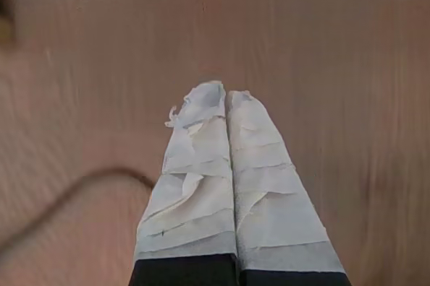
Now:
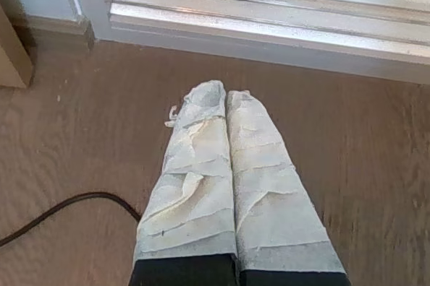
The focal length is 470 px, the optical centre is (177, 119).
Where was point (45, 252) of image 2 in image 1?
[68, 238]
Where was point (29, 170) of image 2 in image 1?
[33, 150]
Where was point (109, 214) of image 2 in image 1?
[129, 191]
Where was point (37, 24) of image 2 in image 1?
out of view
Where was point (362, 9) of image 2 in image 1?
out of view
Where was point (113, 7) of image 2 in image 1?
out of view
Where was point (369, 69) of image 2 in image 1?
out of view
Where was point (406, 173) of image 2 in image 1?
out of view
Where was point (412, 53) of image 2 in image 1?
out of view
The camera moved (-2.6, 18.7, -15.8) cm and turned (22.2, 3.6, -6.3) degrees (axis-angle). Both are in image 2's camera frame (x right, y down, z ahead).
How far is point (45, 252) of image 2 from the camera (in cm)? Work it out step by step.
Match in image 1: (68, 238)
Lens distortion: small
Corrected for the turn = (68, 238) rotated by (-22.2, -3.6, 6.3) degrees = (-16, 451)
Shift in y = 451 − 252 = 199 px
Pixels from centre = 451 − 119 = 332 px
Depth = (focal length × move down − pixels from centre × move ahead) ÷ shift = (470 × 18.7 − 332 × (-15.8)) ÷ 199 = (8789 − (-5245.6)) ÷ 199 = 14034.6 ÷ 199 = 70.5 cm
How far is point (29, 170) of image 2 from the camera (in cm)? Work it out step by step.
Match in image 1: (33, 150)
Lens distortion: small
Corrected for the turn = (33, 150) rotated by (-22.2, -3.6, 6.3) degrees = (-31, 330)
Shift in y = 330 − 170 = 160 px
Pixels from centre = 330 − 119 = 211 px
Depth = (focal length × move down − pixels from centre × move ahead) ÷ shift = (470 × 18.7 − 211 × (-15.8)) ÷ 160 = (8789 − (-3333.8)) ÷ 160 = 12122.8 ÷ 160 = 75.8 cm
